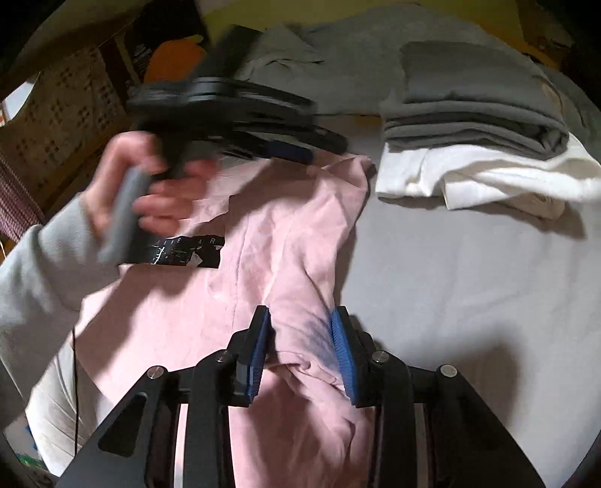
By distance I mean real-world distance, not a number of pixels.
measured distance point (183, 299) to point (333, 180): 6.4 inches.
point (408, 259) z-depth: 5.6 inches.
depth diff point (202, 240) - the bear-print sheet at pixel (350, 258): Not found.
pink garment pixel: (286, 240)
